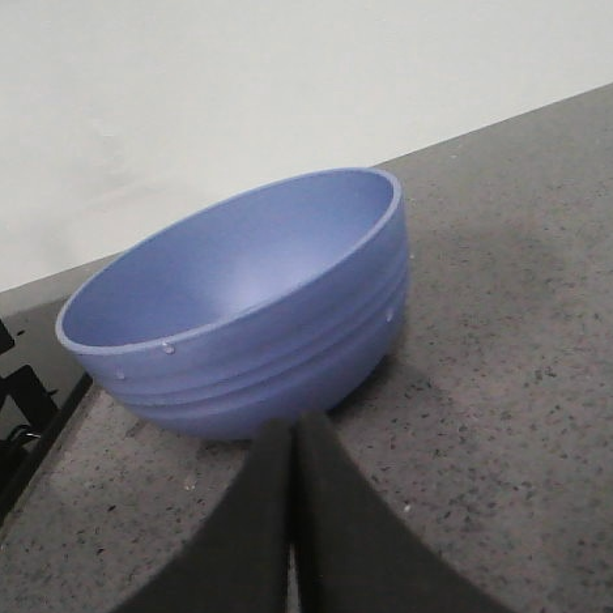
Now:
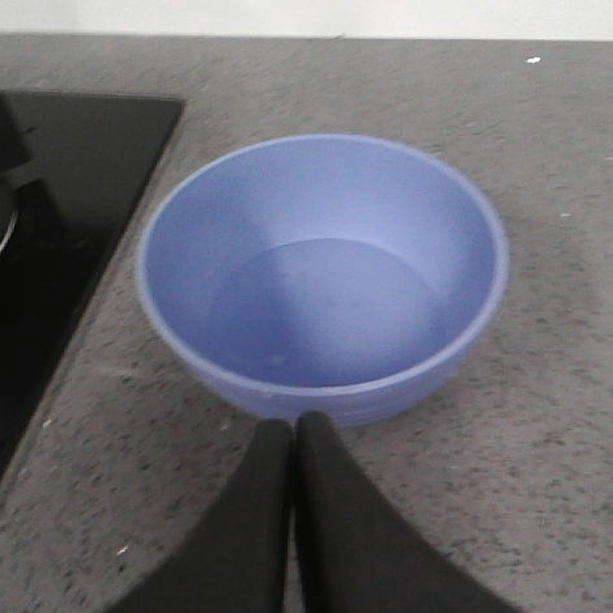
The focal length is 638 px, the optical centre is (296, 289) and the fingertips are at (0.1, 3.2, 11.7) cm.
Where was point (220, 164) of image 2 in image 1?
[142, 243]
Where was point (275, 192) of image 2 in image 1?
[207, 262]
